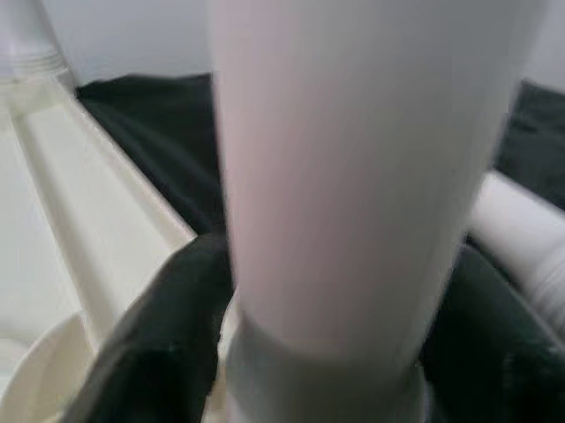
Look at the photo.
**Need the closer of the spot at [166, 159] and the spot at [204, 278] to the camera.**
the spot at [204, 278]

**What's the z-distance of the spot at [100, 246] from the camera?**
around 186 mm

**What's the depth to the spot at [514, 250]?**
around 153 mm

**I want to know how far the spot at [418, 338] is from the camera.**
around 61 mm

